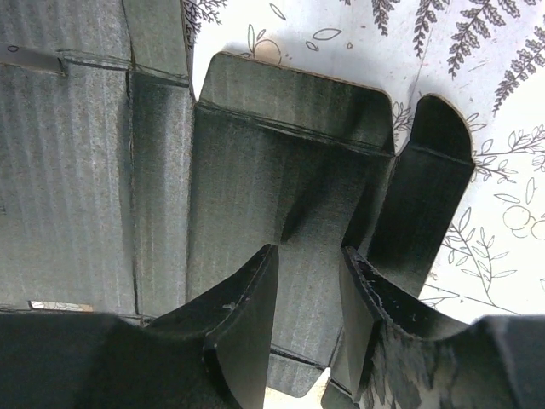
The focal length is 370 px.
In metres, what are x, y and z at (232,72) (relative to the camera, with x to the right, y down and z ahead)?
(-0.014, -0.047, 0.134)

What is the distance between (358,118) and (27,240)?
0.548ft

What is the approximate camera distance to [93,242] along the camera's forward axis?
0.182 m

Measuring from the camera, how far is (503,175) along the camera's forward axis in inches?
4.65

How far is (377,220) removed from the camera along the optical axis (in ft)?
0.451

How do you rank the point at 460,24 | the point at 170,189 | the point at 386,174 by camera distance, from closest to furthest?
the point at 460,24, the point at 386,174, the point at 170,189

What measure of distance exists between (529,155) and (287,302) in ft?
0.368

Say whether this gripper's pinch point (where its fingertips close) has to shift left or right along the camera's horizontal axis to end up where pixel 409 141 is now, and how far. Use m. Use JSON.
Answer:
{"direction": "right", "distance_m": 0.033}

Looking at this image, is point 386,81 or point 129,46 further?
point 129,46

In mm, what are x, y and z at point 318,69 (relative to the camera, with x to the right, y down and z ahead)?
(16, -46, 125)

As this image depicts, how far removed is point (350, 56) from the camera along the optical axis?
0.120m

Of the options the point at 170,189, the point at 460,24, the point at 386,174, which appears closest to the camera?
the point at 460,24

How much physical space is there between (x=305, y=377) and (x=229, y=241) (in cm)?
8.2

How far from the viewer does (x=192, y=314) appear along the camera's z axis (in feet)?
0.265

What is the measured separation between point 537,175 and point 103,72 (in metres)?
0.161

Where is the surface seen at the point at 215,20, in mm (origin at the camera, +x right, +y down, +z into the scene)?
(-19, -64, 130)

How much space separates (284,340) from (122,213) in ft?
0.312

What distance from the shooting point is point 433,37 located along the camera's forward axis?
0.359 feet

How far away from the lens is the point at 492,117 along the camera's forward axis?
0.112 m

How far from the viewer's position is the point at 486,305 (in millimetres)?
139

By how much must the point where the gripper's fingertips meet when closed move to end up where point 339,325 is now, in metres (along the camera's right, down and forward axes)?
(0.016, 0.034, 0.014)

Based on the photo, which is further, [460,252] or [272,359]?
[272,359]

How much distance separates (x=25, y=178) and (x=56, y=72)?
0.053m

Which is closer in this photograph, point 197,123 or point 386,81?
point 386,81

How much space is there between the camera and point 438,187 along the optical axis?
0.412 feet

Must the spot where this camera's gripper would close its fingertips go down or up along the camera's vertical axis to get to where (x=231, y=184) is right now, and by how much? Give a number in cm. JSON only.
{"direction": "up", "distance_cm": 2.8}

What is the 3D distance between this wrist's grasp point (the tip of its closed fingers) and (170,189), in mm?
64
